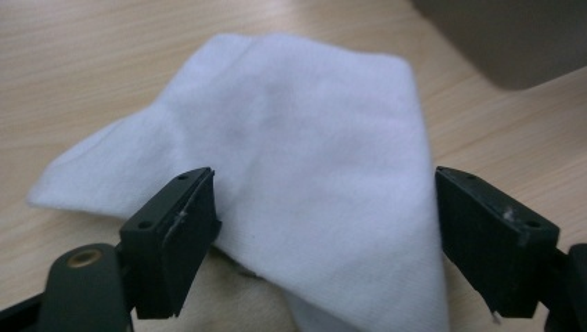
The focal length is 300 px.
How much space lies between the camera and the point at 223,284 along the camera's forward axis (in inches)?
3.89

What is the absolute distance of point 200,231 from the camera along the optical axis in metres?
0.08

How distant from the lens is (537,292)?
0.06 metres

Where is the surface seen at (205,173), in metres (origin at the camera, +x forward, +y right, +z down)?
(0.086, -0.025, 0.002)

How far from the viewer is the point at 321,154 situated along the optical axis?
0.10m

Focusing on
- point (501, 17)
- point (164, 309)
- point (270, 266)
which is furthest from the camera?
point (501, 17)

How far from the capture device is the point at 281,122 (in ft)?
0.34

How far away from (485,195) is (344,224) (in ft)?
0.12

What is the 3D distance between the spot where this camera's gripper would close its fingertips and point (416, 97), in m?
0.05

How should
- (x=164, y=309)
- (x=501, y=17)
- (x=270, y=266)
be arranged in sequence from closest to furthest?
(x=164, y=309) → (x=270, y=266) → (x=501, y=17)

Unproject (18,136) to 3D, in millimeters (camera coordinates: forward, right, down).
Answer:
(123, -113, -12)

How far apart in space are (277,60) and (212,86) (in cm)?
2.9

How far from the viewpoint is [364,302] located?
78 mm

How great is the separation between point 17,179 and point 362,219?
13.0 centimetres

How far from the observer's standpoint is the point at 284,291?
3.57 inches

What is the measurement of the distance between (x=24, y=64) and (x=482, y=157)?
0.21m

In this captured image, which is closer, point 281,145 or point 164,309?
point 164,309

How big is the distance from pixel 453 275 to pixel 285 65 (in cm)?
9.6

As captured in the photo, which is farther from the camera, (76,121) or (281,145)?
(76,121)

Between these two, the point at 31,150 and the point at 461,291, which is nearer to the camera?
the point at 461,291

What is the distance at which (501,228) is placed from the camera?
2.49 inches

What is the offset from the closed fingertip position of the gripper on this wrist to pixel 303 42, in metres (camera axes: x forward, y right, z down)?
(0.017, -0.005, -0.062)

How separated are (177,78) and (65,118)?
5.1 centimetres

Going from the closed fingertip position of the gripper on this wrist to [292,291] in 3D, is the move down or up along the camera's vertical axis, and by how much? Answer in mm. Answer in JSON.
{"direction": "down", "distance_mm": 27}

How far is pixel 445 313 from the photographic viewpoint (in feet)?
0.26

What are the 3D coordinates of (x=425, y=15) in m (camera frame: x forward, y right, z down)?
(0.151, 0.067, -0.076)

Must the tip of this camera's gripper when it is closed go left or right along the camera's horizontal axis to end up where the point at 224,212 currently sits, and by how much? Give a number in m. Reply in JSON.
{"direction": "left", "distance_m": 0.031}
